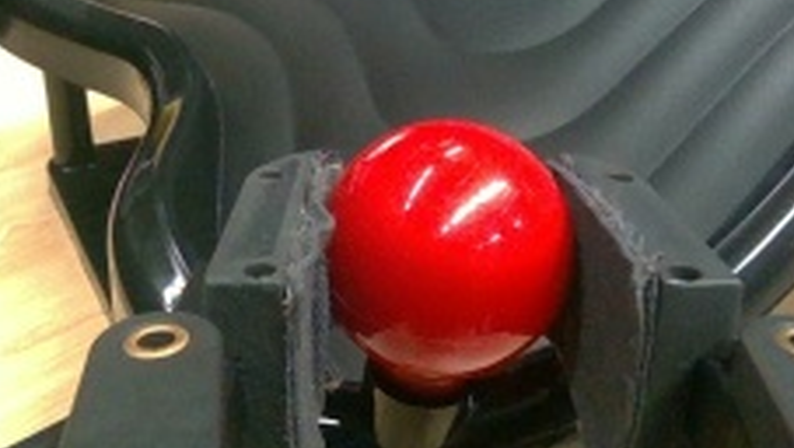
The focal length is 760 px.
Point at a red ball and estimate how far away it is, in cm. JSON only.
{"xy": [452, 239], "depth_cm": 8.4}
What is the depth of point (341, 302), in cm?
9.0
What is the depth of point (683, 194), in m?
0.150
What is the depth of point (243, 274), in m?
0.073
